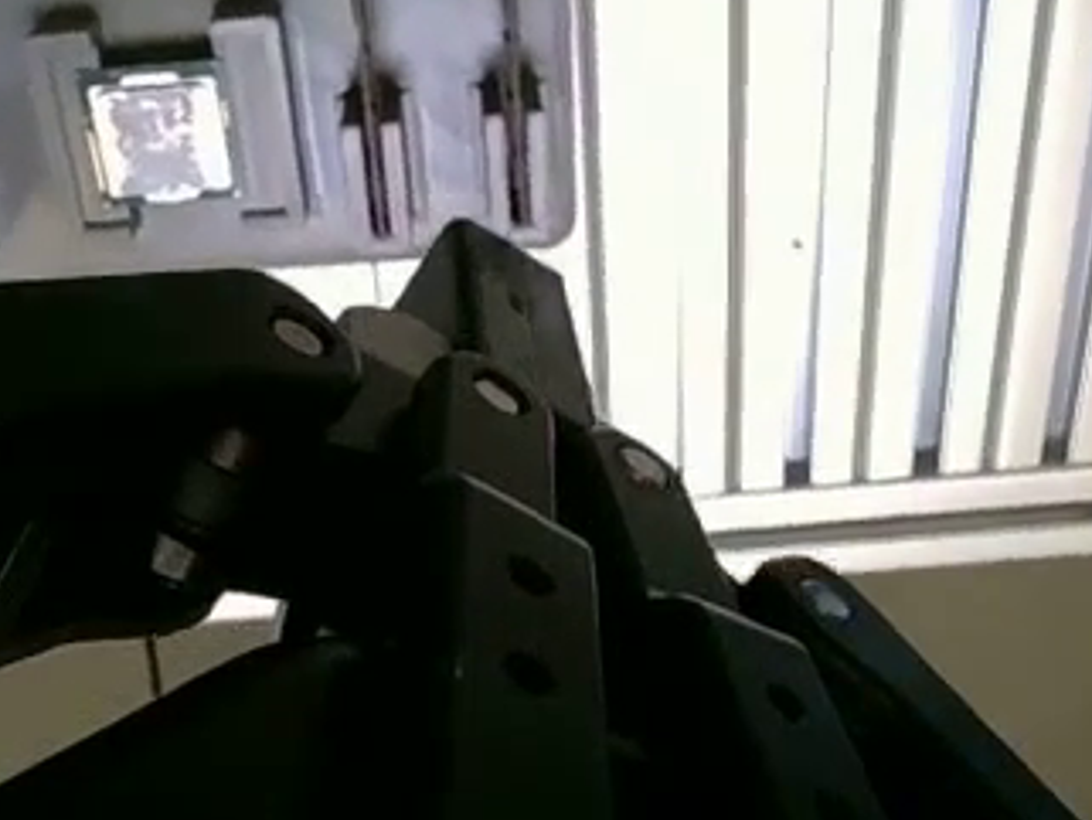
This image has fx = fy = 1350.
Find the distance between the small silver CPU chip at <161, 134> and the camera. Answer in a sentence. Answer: The z-distance from the camera to the small silver CPU chip at <161, 134> is 345 millimetres.
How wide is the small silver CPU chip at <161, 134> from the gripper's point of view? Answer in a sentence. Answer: To fit around the small silver CPU chip at <161, 134>, the fingers should spread 36 millimetres.
